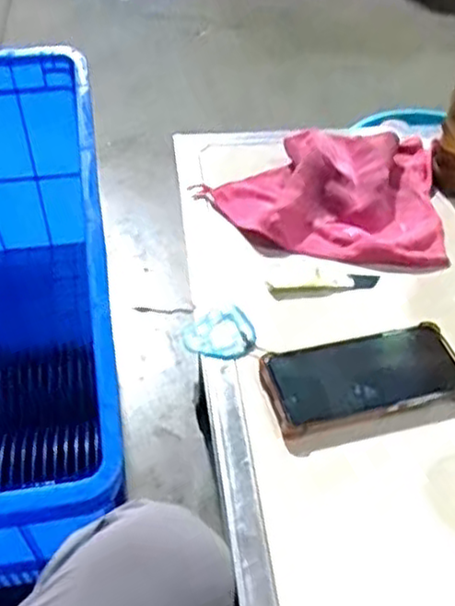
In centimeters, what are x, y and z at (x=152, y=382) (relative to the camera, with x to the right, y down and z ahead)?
(-12.2, 12.9, 119.3)

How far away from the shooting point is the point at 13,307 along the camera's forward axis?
1282 millimetres

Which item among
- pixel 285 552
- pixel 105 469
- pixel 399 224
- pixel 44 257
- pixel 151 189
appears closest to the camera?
pixel 285 552

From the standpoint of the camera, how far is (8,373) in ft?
3.06

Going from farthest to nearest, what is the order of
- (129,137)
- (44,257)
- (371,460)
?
(129,137) → (44,257) → (371,460)

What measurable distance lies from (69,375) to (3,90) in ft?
1.24

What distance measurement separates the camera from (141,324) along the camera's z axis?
1296mm

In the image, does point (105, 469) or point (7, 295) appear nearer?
point (105, 469)

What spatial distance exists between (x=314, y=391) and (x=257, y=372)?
50mm

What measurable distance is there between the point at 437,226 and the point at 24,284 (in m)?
0.77

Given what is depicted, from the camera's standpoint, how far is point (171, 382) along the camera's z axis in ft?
3.92

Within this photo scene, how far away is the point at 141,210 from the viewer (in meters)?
1.50

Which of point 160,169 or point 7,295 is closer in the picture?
point 7,295

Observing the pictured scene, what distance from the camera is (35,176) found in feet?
3.60

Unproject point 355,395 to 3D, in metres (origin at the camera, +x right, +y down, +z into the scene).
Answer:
(0.101, 0.073, 0.578)

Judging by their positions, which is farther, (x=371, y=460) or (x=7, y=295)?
(x=7, y=295)

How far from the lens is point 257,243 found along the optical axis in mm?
720

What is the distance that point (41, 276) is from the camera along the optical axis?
1.25 metres

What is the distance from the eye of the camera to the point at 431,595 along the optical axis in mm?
488

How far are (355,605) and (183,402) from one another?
2.303ft

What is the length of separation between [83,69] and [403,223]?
0.45 m

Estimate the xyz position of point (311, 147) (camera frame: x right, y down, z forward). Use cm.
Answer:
(8.8, -16.2, 75.2)

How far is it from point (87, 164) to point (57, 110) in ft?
0.68
